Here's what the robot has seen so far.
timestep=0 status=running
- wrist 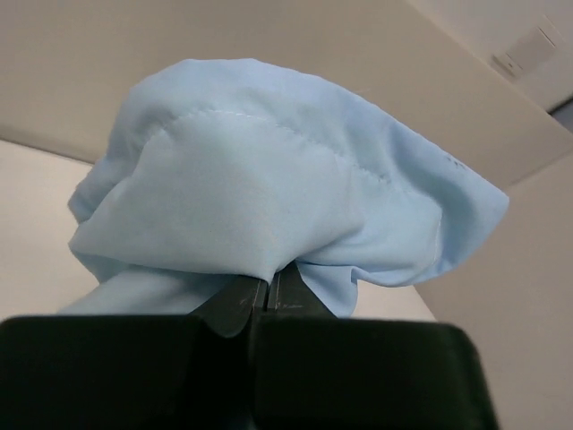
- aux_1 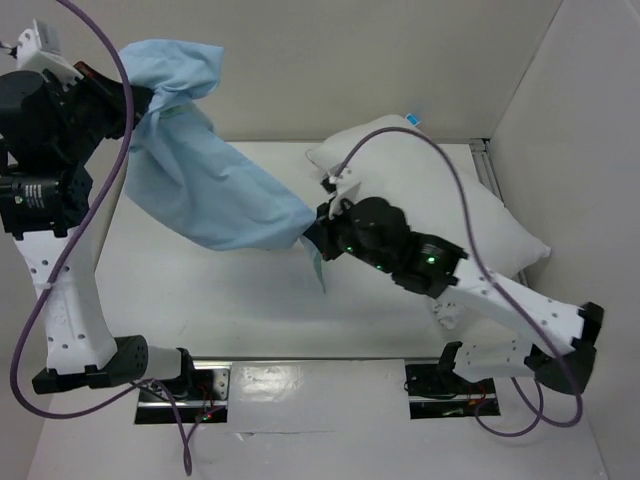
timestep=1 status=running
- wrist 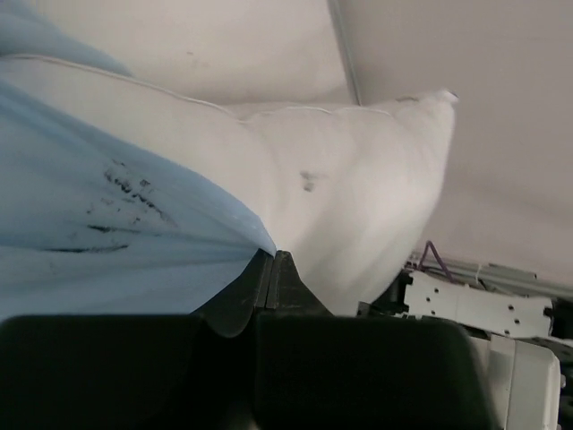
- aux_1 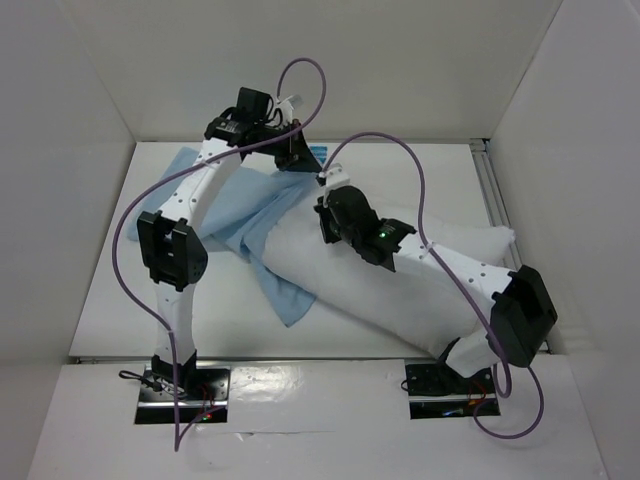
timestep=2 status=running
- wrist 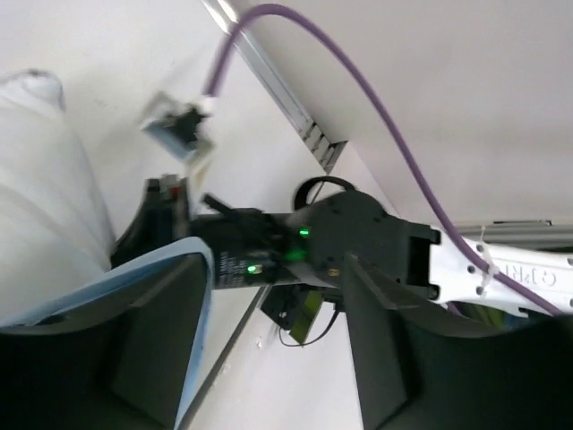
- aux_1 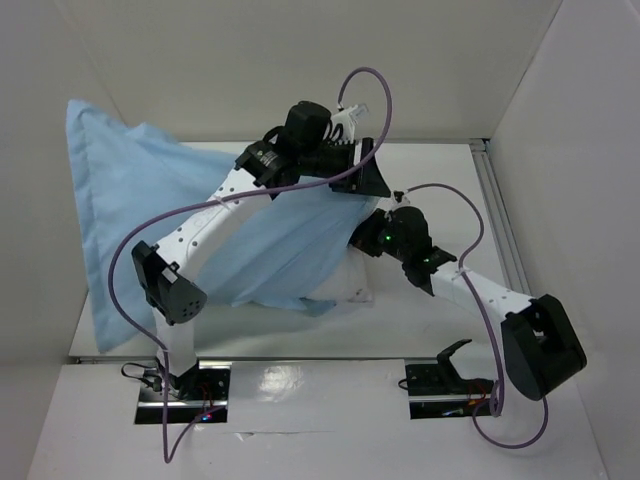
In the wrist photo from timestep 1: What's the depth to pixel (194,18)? 37.4 centimeters
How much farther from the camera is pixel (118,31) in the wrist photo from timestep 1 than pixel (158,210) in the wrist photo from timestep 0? 19.1 centimeters
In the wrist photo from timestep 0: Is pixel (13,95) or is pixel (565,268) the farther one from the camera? Pixel (565,268)
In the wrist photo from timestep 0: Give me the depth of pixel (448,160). 16.8 centimeters
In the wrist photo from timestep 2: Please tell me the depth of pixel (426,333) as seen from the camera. 6.4 centimeters
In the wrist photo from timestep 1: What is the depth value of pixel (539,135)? 60.0 centimeters
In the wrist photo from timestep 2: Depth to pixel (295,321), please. 58.7 centimeters
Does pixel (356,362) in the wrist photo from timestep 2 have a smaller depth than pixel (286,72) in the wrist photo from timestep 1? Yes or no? Yes
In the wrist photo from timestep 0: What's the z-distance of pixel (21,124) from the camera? 60.8 centimeters
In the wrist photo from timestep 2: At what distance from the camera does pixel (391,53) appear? 54.4 centimeters
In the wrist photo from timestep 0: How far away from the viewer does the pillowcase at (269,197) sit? 12.3 centimeters
